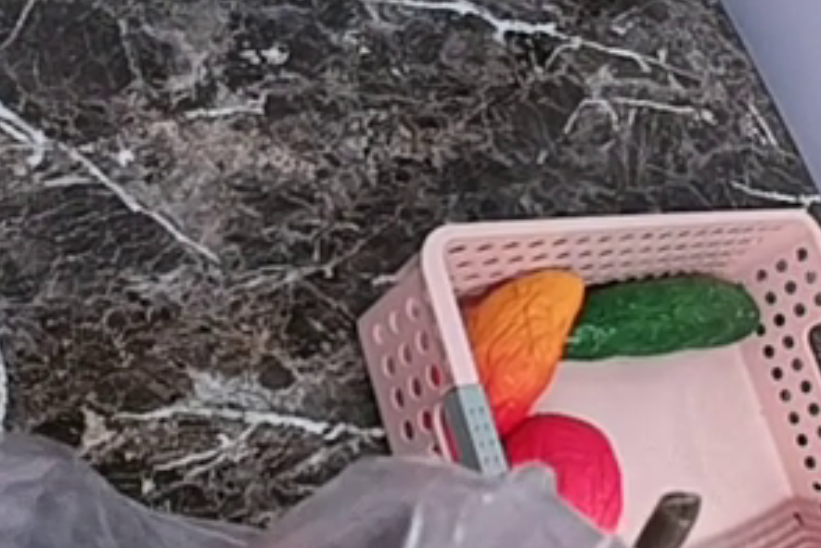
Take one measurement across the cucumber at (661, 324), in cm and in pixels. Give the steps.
Actual size ≈ 3.9 cm
Edge pixels: (658, 278), (664, 350)
Size in the image = sqrt((664 - 658)^2 + (350 - 278)^2) = 72 px
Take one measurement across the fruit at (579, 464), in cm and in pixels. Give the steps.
Actual size ≈ 5.6 cm
Edge pixels: (520, 423), (623, 495)
Size in the image = sqrt((623 - 520)^2 + (495 - 423)^2) = 126 px
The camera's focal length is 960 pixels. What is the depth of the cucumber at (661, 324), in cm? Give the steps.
Depth = focal length * actual size / size in the image = 960 * 3.9 / 72 = 52.0 cm
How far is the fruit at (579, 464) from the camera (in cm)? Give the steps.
Depth = focal length * actual size / size in the image = 960 * 5.6 / 126 = 42.7 cm
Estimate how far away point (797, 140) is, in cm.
83.2
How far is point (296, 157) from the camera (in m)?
0.46
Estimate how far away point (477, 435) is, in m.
0.34
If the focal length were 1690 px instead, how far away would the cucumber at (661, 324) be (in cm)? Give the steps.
Depth = focal length * actual size / size in the image = 1690 * 3.9 / 72 = 91.5 cm
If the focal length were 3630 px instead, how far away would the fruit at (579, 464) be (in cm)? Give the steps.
Depth = focal length * actual size / size in the image = 3630 * 5.6 / 126 = 161.3 cm
